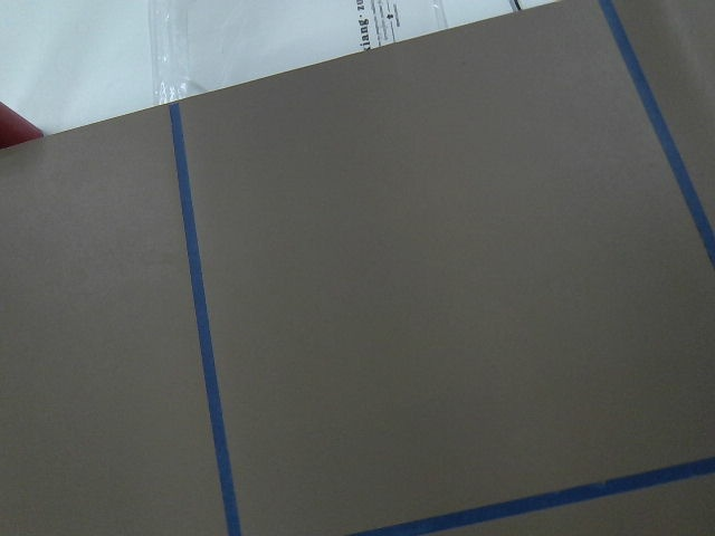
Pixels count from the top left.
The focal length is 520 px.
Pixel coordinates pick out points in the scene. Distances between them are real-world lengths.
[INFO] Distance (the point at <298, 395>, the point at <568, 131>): 30.6 cm.
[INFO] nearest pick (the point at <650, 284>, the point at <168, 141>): The point at <650, 284>.
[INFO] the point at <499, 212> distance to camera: 41.6 cm.
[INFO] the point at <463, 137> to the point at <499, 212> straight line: 7.3 cm.
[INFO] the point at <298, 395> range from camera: 39.9 cm.
